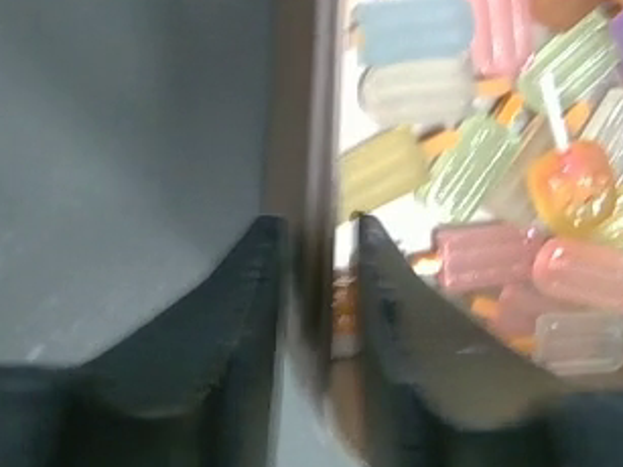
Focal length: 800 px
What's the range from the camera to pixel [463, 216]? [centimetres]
Maybe 19.5 centimetres.

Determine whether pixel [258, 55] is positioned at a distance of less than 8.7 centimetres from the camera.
Nope

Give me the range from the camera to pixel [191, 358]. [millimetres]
Approximately 85 millimetres.

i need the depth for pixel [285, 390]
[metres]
Somewhere near 0.203 metres.

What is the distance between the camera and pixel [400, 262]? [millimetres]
Approximately 119 millimetres.

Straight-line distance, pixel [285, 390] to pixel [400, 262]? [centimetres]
It's about 9.3 centimetres.

